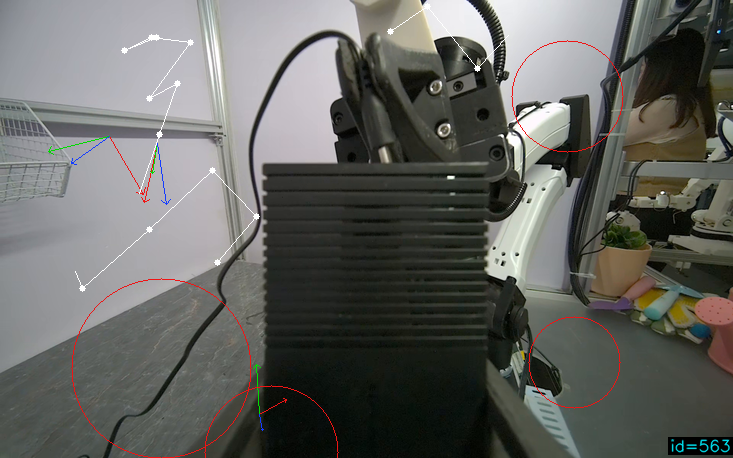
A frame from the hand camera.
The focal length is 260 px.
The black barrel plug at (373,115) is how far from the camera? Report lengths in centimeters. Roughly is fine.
The depth is 9 centimetres.
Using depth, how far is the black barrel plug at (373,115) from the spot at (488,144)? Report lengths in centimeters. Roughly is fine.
approx 8 centimetres
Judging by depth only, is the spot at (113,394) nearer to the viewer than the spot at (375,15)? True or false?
false
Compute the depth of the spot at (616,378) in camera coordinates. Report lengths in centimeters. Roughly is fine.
I'd estimate 41 centimetres.
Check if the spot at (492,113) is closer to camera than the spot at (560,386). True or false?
true
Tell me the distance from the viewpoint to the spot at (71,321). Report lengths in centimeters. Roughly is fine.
Estimated at 51 centimetres.
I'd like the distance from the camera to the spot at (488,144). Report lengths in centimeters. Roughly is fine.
The spot at (488,144) sits about 14 centimetres away.
